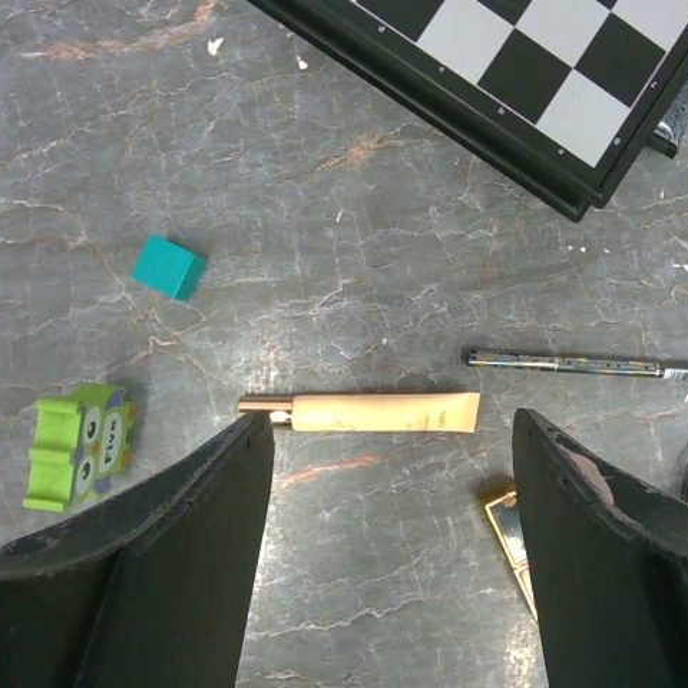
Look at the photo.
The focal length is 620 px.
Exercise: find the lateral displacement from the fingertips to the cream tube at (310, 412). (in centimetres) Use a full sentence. Relative to the jaws, the side-to-side position of the cream tube at (310, 412) is 4.3 cm left.
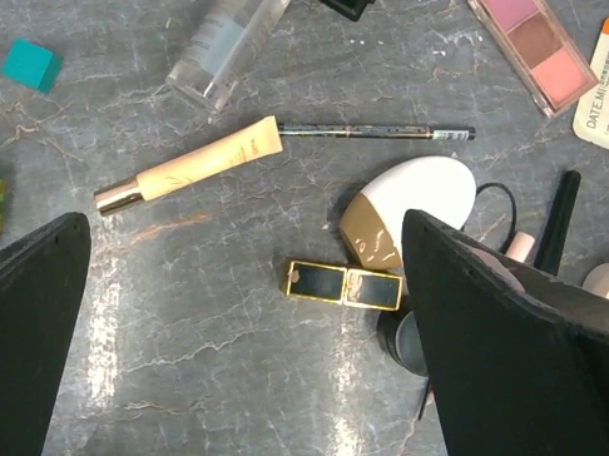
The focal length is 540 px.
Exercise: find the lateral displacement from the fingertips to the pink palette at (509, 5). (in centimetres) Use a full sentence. Relative to the jaws, the side-to-side position of the pink palette at (509, 5) is 19.1 cm right.
